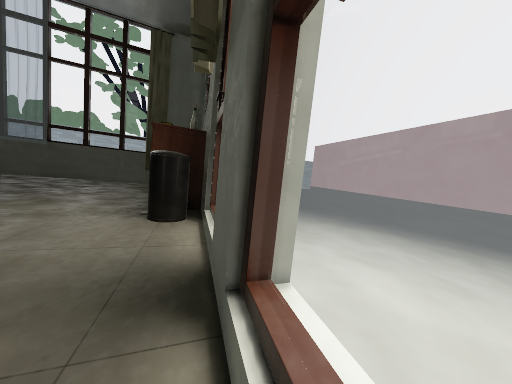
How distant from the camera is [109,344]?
424 mm

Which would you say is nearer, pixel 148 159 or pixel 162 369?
pixel 162 369

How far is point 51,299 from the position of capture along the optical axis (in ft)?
1.767

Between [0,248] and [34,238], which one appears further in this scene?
[34,238]

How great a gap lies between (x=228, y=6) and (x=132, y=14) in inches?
143.12

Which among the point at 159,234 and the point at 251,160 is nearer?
the point at 251,160

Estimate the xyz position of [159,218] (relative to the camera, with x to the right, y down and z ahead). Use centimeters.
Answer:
(-72.8, 20.0, 137.0)

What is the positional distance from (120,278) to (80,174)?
416.4cm

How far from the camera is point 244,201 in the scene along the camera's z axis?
481 millimetres

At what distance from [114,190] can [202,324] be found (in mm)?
2894

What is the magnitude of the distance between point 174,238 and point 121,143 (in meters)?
3.714

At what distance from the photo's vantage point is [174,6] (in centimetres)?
316.7

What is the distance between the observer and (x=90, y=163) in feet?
11.748

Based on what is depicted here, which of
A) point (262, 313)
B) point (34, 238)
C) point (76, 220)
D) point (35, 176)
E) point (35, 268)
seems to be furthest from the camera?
point (35, 176)

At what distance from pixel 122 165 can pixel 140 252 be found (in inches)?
146.32

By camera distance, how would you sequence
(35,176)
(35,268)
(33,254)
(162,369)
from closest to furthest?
(162,369) → (35,268) → (33,254) → (35,176)

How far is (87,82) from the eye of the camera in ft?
11.328

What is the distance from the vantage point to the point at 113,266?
0.739 metres

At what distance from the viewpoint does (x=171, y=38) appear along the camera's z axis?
3696mm

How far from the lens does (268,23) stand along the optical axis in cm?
42.4

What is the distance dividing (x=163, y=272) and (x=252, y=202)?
1.812 ft

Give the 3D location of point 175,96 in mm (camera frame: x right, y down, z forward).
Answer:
(-1734, -2058, 3915)

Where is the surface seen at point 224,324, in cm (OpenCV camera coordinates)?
(-8.1, 34.1, 46.8)
